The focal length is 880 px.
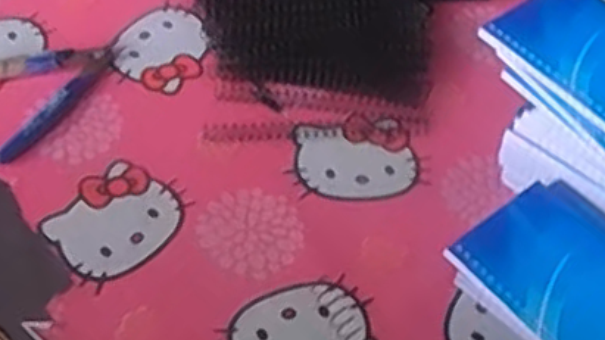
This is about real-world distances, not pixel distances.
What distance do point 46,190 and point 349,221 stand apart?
7.69 inches

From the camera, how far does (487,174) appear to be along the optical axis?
59.9 centimetres

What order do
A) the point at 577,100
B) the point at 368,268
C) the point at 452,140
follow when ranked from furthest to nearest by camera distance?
the point at 452,140 > the point at 368,268 > the point at 577,100

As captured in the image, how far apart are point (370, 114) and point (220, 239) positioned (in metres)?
0.14

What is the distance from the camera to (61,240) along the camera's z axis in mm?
557

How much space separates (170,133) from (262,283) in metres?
0.13

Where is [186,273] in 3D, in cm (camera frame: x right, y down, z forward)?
(-7.1, 6.3, 54.7)

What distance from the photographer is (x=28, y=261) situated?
0.54 meters

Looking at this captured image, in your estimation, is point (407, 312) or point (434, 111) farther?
point (434, 111)

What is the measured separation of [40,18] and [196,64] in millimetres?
127

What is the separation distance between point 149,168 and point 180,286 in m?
0.09

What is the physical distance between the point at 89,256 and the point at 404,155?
21.7cm

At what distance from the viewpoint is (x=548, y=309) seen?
1.563ft

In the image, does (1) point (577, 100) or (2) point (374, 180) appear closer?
(1) point (577, 100)

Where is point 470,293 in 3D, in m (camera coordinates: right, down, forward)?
(0.103, 0.076, 0.540)

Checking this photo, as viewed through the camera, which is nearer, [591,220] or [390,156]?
[591,220]

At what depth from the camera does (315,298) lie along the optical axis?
1.760 ft

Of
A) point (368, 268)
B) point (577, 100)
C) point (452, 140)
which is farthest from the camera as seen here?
point (452, 140)

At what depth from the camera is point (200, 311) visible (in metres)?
0.53

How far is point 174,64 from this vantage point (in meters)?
0.65

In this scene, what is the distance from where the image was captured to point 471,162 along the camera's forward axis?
60.4 centimetres

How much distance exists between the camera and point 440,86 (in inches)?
24.95

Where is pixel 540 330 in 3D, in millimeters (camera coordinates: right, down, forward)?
(128, 86, 471)
